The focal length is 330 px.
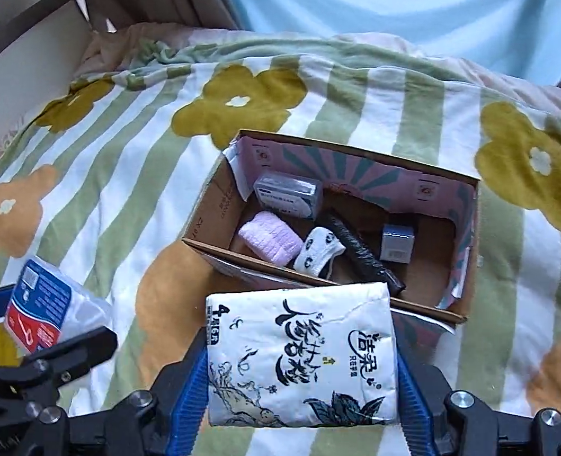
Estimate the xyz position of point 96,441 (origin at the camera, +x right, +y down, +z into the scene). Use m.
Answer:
(-0.048, 0.053, 0.059)

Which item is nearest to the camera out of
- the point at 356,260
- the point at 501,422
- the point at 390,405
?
the point at 501,422

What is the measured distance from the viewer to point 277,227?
286mm

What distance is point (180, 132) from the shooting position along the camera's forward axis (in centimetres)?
42.4

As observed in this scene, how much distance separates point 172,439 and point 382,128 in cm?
38.0

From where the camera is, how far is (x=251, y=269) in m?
0.248

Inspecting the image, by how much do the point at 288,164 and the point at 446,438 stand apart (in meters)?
0.277

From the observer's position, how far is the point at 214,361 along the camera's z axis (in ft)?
0.322

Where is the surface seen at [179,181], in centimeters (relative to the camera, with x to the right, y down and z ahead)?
(-12.5, -5.7, 38.6)

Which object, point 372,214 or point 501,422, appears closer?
point 501,422

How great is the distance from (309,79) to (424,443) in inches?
17.43

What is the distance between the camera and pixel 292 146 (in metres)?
0.294

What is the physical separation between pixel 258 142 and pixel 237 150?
22 mm

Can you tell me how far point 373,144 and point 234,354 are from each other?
31.7cm

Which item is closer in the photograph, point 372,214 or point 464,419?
point 464,419

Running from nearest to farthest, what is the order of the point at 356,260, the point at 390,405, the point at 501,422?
the point at 501,422 < the point at 390,405 < the point at 356,260

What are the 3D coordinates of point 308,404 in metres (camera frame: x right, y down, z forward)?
(0.008, 0.054, 0.090)

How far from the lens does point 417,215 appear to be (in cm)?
30.0

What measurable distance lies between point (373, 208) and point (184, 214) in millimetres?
209

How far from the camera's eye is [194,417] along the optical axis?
0.081 m

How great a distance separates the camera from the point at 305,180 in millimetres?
303

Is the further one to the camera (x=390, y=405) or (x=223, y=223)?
(x=223, y=223)

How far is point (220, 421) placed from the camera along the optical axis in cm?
9.3
